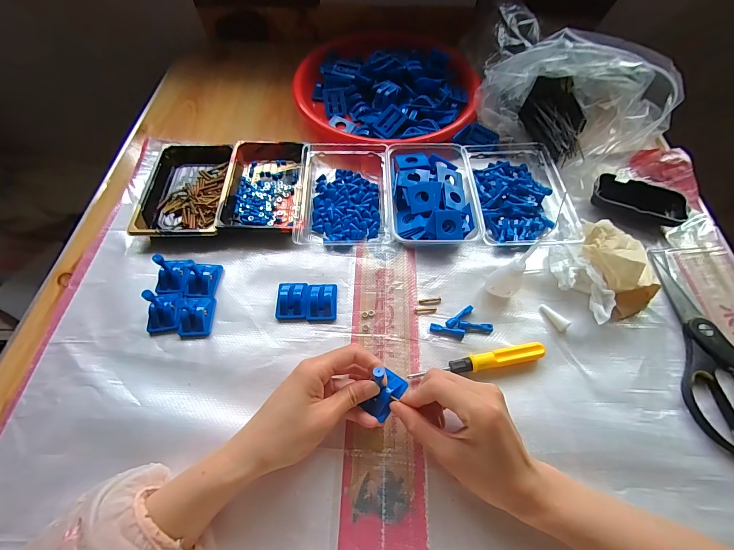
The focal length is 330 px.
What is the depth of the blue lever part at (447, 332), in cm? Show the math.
Edge pixels: (429, 327), (464, 335)
Real size: about 4.0 cm
Size in the image = sqrt((464 - 429)^2 + (335 - 327)^2) = 36 px
Depth = focal length * real size / size in the image = 330 * 4.0 / 36 = 36.7 cm
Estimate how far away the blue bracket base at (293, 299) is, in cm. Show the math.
Edge pixels: (291, 283), (291, 320)
Real size: about 4.2 cm
Size in the image = 320 - 283 = 37 px
Depth = focal length * real size / size in the image = 330 * 4.2 / 37 = 37.5 cm
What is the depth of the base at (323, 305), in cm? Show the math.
Edge pixels: (321, 284), (321, 321)
Real size: about 4.3 cm
Size in the image = 321 - 284 = 37 px
Depth = focal length * real size / size in the image = 330 * 4.3 / 37 = 38.4 cm
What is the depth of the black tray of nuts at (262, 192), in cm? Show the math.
Edge pixels: (220, 201), (299, 201)
Real size: about 10.7 cm
Size in the image = 299 - 220 = 79 px
Depth = focal length * real size / size in the image = 330 * 10.7 / 79 = 44.7 cm
